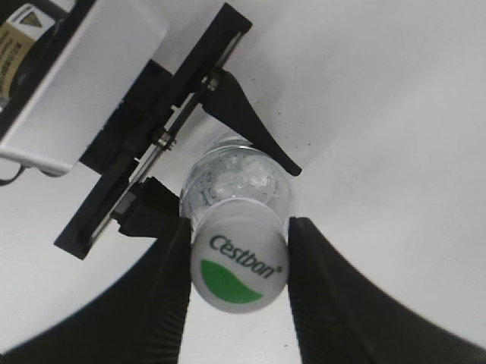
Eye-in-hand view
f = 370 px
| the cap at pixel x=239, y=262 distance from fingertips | 10 millimeters |
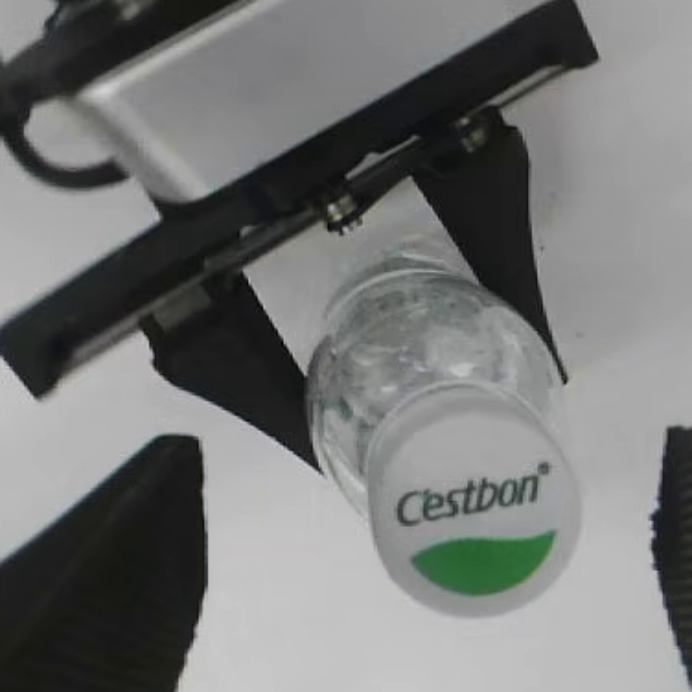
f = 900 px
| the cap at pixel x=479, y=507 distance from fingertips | 13 millimeters |
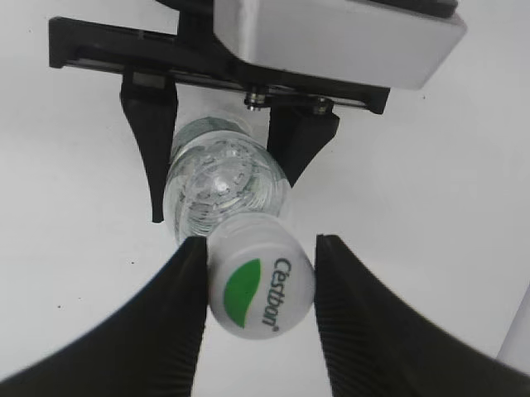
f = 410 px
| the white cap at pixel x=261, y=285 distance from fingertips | 11 millimeters |
